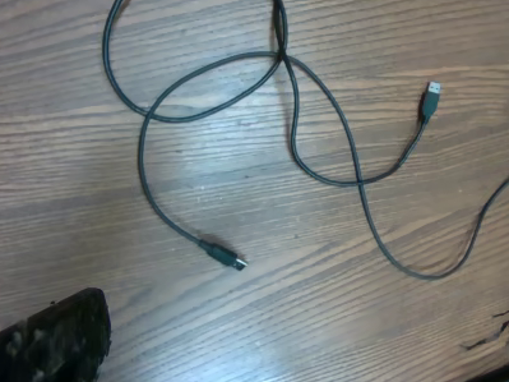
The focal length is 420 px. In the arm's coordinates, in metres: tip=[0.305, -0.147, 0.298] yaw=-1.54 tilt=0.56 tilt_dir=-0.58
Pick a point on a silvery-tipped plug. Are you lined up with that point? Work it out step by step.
Silvery-tipped plug: at (235, 259)
Spot straight below the gripper: (203, 201)
Offset right in the picture ≈ 0.029 m
Offset up in the picture ≈ -0.055 m
Picture right, in the arm's axes = (cos(yaw), sin(yaw)) = (cos(-1.54), sin(-1.54)) = (0.031, -1.000)
Picture up, in the arm's axes = (-sin(yaw), cos(yaw)) = (1.000, 0.031)
Move = offset right × picture right + offset up × picture up = 0.029 × (0.031, -1.000) + (-0.055) × (1.000, 0.031) = (-0.054, -0.031) m
New position = tip + move = (0.305, -0.147) + (-0.054, -0.031) = (0.251, -0.178) m
Distance to move = √((-0.054)² + (-0.031)²) = 0.062 m
Lined up (within 0.02 m)? 0.062 ≥ 0.02, so no
